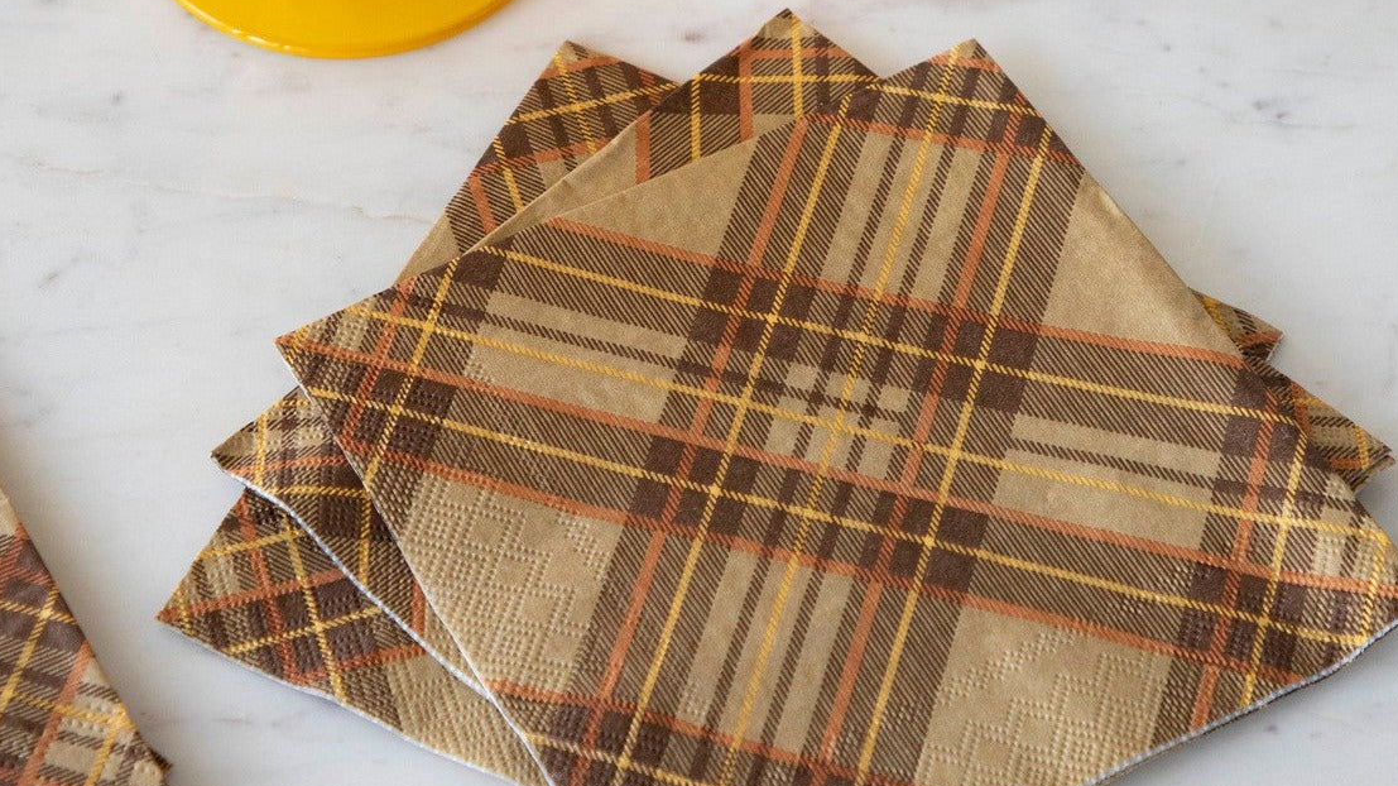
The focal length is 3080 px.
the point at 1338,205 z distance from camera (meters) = 0.51
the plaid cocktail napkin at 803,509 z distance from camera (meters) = 0.46
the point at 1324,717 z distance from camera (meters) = 0.45
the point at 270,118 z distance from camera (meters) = 0.52
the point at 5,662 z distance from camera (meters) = 0.45
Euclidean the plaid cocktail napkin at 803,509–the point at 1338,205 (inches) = 4
